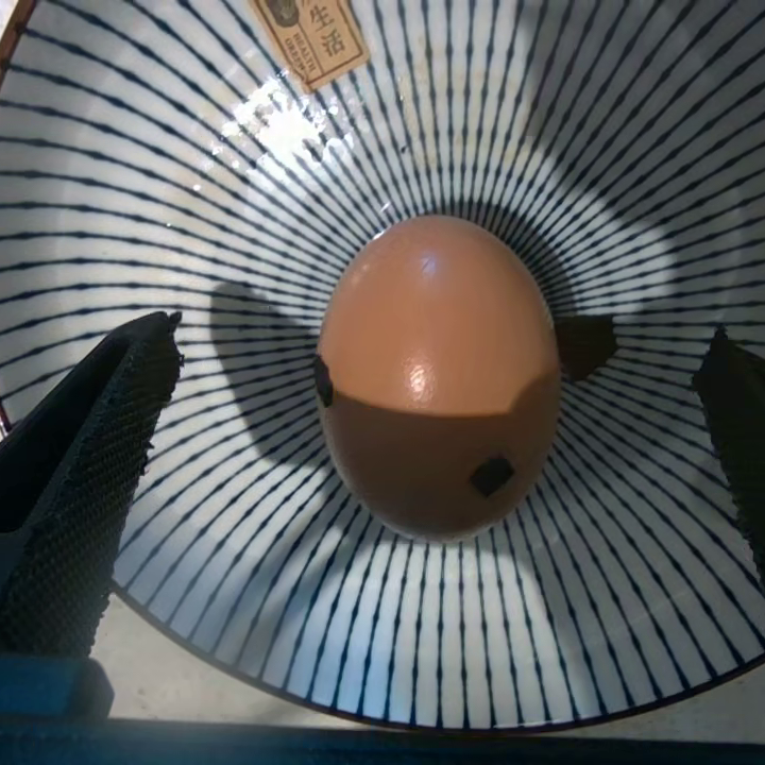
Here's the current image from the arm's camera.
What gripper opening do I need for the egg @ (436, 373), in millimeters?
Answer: About 45 millimeters
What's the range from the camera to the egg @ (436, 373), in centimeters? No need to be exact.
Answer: About 11 centimeters
